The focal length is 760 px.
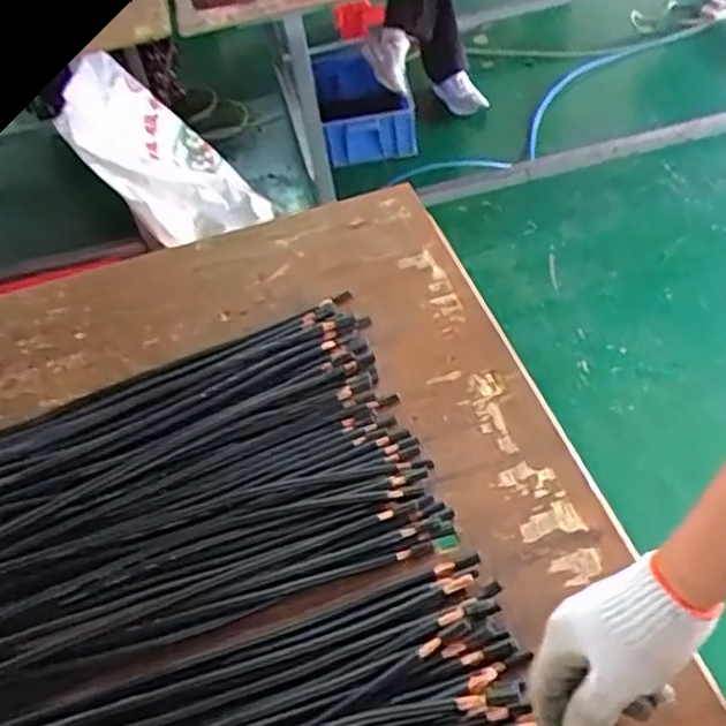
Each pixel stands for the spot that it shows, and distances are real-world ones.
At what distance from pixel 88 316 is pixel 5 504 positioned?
0.857ft

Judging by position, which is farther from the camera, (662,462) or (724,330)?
(724,330)

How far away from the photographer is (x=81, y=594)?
26.59 inches

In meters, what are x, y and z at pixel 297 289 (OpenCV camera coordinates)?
(-0.081, -0.091, 0.938)

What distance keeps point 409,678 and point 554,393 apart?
122.8cm

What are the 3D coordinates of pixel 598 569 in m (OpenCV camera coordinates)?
(0.205, 0.180, 0.658)

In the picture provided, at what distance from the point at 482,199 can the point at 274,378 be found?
1.506 meters

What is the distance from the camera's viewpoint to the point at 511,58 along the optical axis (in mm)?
2606

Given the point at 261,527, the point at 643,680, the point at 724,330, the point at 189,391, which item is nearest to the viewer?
the point at 643,680

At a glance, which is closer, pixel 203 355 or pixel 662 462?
pixel 203 355

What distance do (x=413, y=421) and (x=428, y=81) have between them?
7.202 feet

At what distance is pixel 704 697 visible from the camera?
577mm

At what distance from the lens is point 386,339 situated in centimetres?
87.2

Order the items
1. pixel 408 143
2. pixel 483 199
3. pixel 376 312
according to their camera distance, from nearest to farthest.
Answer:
pixel 376 312 < pixel 483 199 < pixel 408 143

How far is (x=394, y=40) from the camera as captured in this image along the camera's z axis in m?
2.291

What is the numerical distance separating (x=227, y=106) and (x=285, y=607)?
2030 millimetres

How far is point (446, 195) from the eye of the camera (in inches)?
83.40

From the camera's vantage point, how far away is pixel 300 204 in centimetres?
231.5

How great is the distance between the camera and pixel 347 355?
2.754ft

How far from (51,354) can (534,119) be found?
215.4 centimetres

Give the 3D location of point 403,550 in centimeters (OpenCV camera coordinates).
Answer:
(3.7, 16.8, 68.1)

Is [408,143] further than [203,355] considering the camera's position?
Yes

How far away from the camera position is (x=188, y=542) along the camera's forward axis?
70.2 cm
